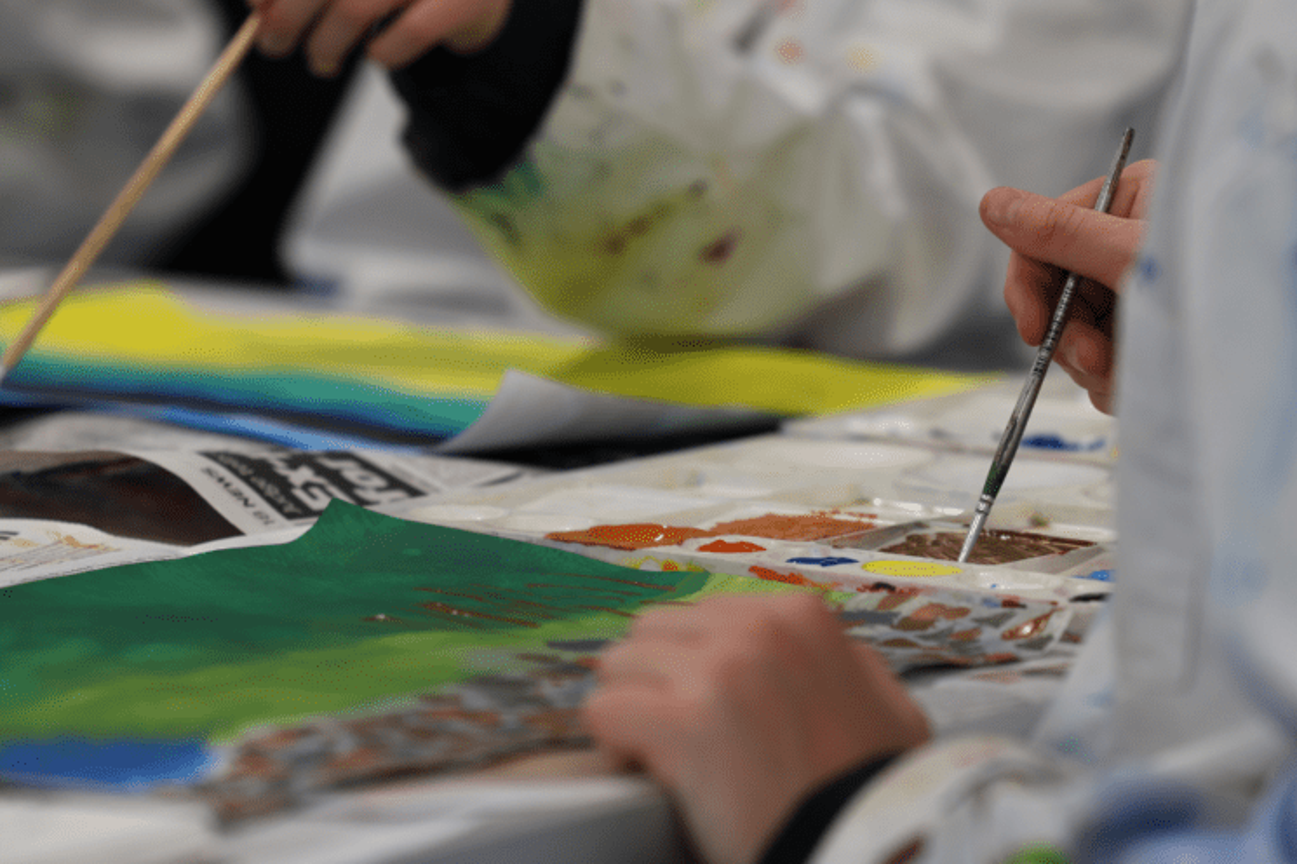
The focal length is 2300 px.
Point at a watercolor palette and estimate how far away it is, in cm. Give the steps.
Location: (834, 511)
Edge pixels: (390, 511), (1108, 511)
Size in pixels = 1108 - 390 = 718 px
True size: about 27.0 cm
Depth = focal length * true size / size in pixels = 2300 * 27.0 / 718 = 86.5 cm
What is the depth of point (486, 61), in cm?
112.3
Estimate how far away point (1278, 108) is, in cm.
58.6
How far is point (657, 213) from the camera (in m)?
1.244
